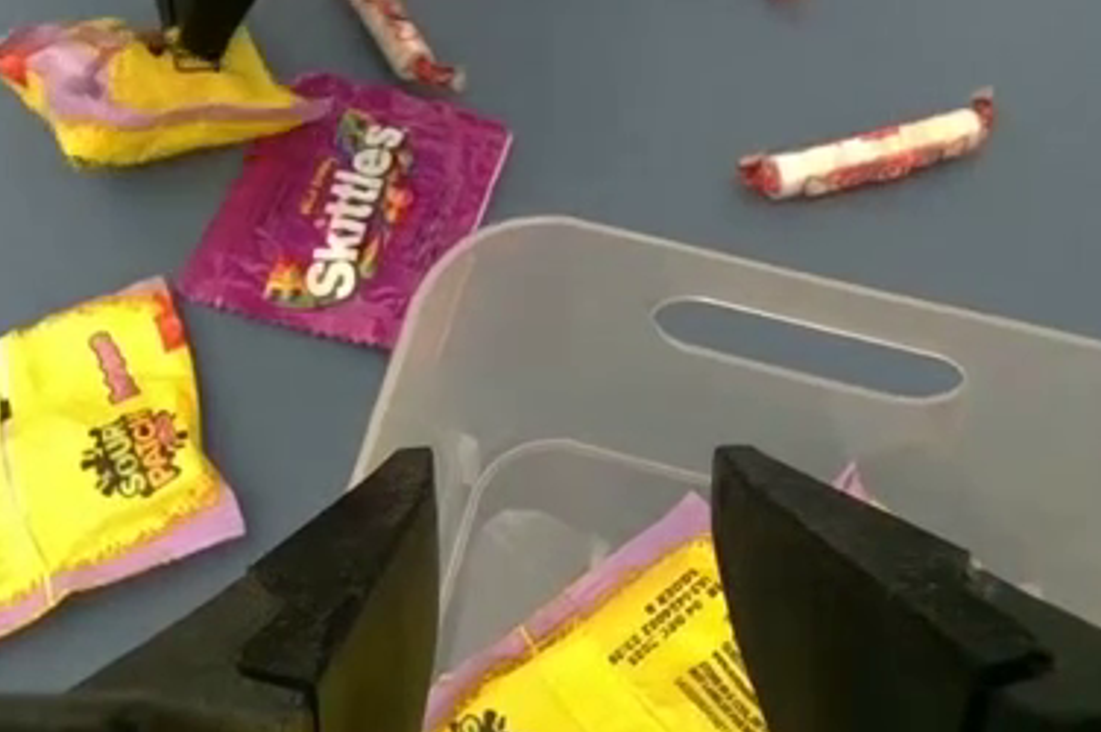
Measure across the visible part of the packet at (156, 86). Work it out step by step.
Physical size ≈ 3.5 cm
Edge pixels: (151, 32), (163, 160)
Apparent size = √((163 − 151)² + (160 − 32)²) = 129 px
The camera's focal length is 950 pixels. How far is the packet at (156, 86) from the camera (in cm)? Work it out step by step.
Depth = focal length × physical size / apparent size = 950 × 3.5 / 129 = 25.8 cm
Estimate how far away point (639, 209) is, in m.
0.27
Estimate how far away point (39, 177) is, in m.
0.27
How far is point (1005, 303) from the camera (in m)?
0.25
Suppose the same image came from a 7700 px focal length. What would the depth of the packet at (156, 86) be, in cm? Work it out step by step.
Depth = focal length × physical size / apparent size = 7700 × 3.5 / 129 = 208.9 cm
